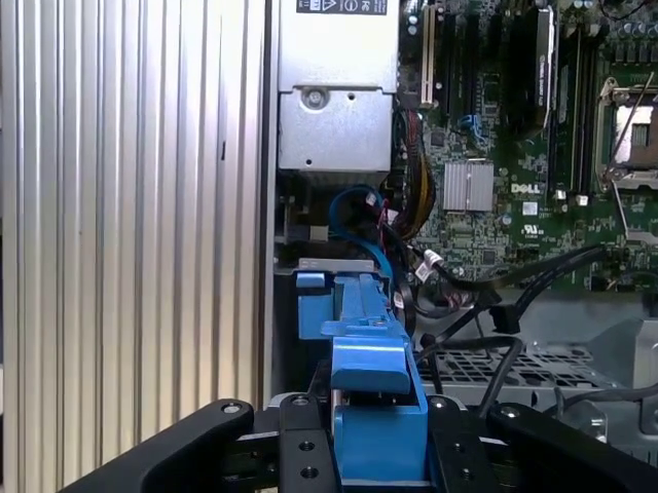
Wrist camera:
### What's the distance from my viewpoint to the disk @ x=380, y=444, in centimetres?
10.1 centimetres

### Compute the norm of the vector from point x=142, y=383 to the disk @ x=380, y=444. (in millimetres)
371 millimetres

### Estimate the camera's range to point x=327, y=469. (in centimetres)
8.1 centimetres

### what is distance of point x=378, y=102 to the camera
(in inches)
8.8 inches

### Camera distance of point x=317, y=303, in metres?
0.239 metres

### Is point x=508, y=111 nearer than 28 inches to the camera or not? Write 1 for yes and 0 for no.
1

